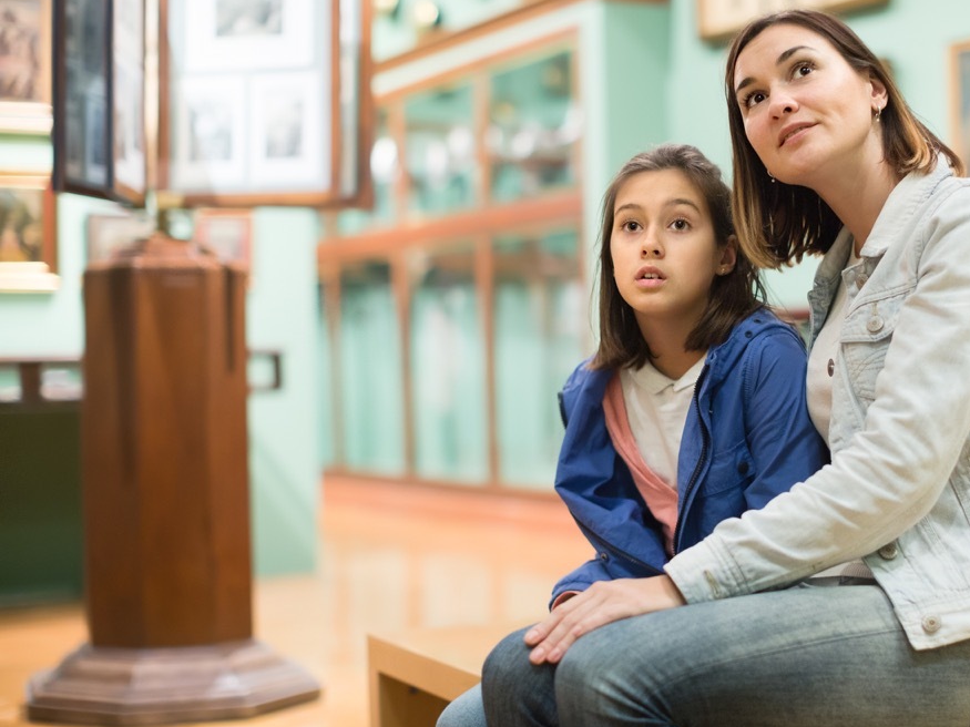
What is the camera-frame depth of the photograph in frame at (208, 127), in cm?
360.0
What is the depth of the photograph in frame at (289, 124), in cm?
362.3
